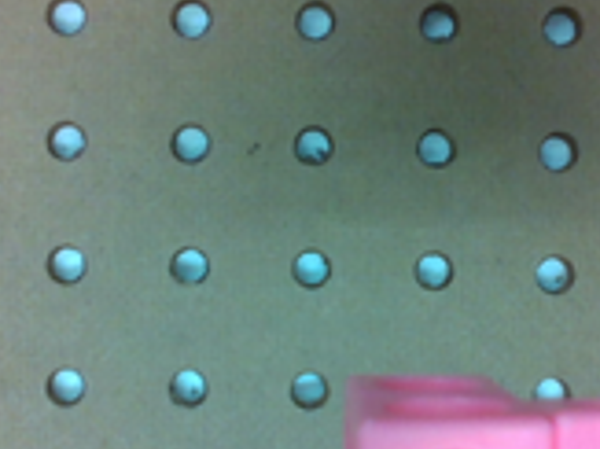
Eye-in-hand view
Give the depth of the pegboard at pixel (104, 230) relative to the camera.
~233 mm.
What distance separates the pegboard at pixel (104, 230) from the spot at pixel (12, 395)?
~39 mm.
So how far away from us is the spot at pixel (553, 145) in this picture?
~234 mm.
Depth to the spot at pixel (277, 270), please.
~232 mm.
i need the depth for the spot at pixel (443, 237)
~231 mm.
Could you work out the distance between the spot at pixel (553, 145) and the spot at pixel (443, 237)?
~30 mm.
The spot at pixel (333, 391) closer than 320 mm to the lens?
Yes.
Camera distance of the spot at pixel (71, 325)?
~232 mm.
